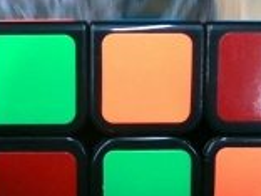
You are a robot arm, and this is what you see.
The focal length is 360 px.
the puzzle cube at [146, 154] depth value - 70 mm
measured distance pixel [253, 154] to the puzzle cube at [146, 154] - 20 mm
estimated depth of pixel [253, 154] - 72 mm
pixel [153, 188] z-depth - 71 mm
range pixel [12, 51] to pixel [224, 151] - 44 mm
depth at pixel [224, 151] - 71 mm
